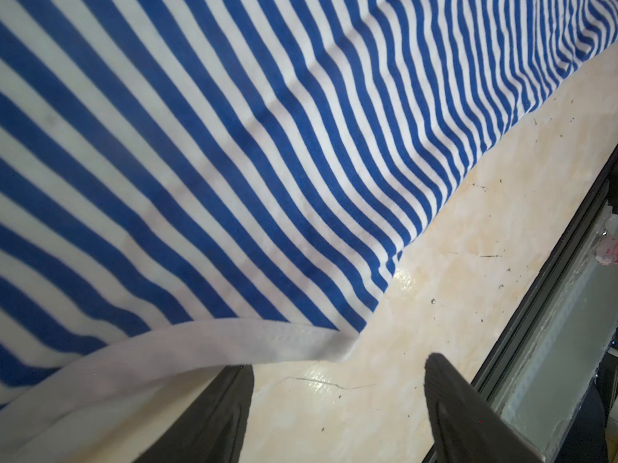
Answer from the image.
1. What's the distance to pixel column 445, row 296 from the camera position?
168 mm.
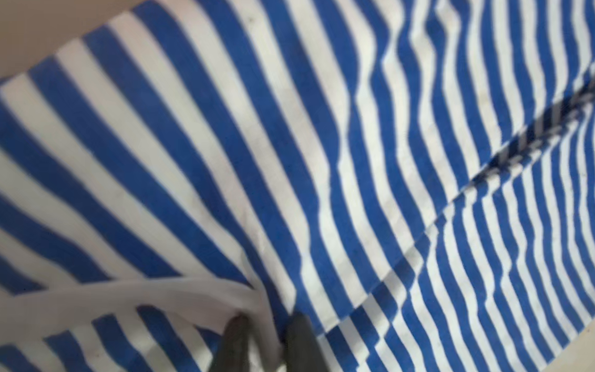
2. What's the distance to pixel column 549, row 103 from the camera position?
116 mm.
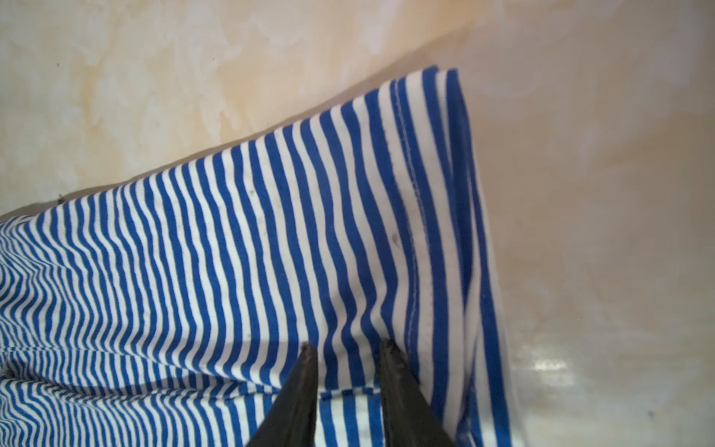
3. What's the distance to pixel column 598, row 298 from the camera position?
77 mm.
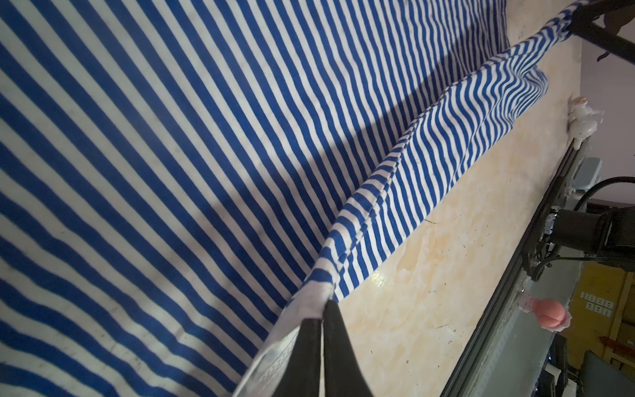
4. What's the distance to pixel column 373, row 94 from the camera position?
164 mm.
